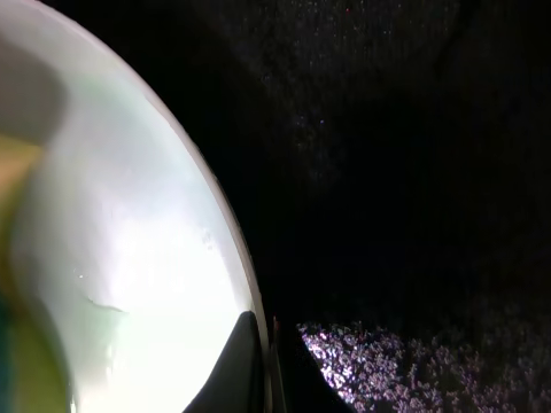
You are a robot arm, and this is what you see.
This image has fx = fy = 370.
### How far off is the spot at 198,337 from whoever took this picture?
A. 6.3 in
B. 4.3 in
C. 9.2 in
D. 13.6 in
B

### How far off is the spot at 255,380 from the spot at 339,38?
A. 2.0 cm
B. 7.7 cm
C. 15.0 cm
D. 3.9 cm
B

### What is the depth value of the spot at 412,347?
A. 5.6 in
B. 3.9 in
B

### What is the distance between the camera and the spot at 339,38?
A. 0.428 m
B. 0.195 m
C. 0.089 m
C

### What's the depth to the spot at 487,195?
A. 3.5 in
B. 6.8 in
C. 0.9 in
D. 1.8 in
A

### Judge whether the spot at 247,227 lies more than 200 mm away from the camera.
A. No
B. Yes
A

